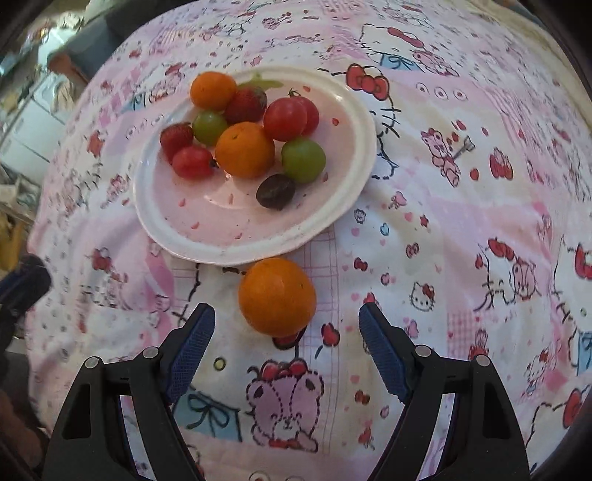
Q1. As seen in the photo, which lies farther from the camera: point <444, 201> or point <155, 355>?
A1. point <444, 201>

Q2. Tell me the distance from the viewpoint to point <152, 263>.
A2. ~15.4 cm

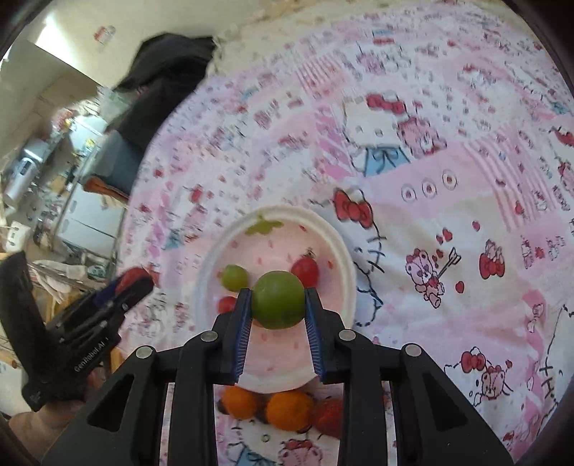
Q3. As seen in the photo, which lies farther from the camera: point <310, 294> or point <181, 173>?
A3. point <181, 173>

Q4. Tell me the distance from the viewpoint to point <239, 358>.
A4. ~7.3 cm

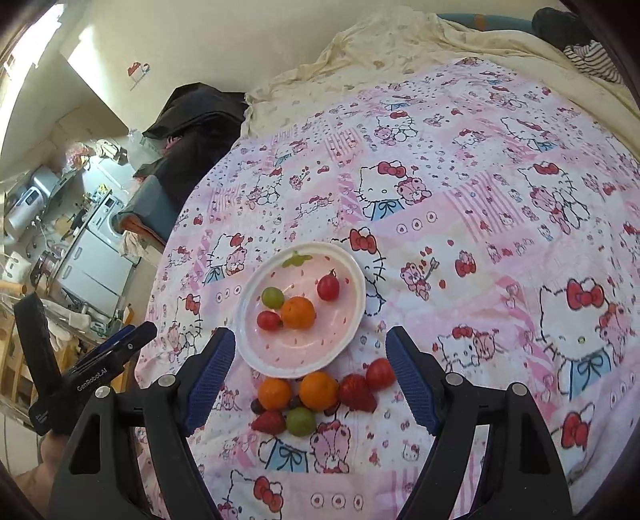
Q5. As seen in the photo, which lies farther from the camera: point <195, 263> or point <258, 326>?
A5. point <195, 263>

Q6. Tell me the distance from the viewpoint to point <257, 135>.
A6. ~84.4 cm

